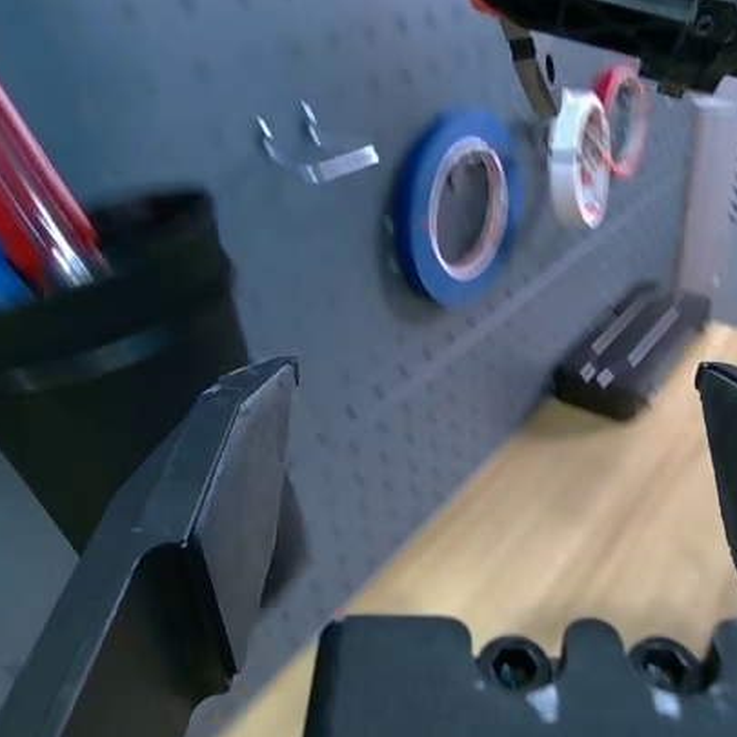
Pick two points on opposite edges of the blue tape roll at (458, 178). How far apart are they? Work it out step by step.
Actual size ~ 11.4 cm
Edges: (458, 110), (458, 302)
Apparent size = 302 - 110 = 192 px
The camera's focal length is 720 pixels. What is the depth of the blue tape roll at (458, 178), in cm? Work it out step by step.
Depth = focal length * actual size / apparent size = 720 * 11.4 / 192 = 42.8 cm
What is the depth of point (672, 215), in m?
0.792
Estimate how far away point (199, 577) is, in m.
0.085
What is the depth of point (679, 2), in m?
0.230
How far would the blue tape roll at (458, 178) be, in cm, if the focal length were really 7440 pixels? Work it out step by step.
Depth = focal length * actual size / apparent size = 7440 * 11.4 / 192 = 441.8 cm
